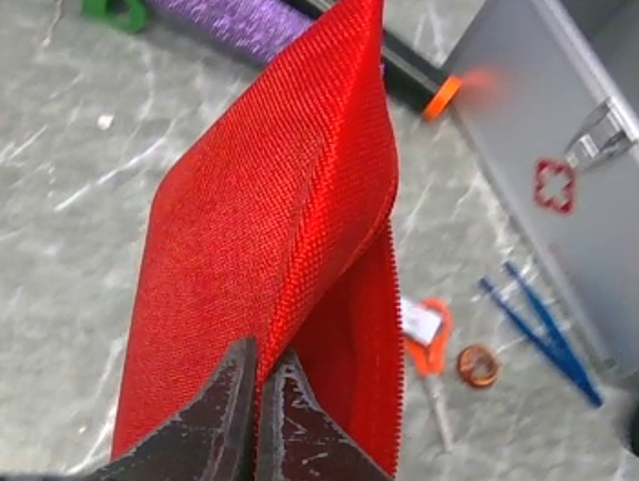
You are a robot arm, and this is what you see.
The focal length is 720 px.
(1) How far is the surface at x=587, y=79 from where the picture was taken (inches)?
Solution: about 16.5 in
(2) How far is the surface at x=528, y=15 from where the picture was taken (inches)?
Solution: about 17.5 in
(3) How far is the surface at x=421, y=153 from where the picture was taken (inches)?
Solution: about 19.9 in
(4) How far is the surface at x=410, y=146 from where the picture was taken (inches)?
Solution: about 19.9 in
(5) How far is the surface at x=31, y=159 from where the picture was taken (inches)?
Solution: about 16.1 in
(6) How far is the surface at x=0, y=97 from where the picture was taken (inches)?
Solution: about 16.6 in
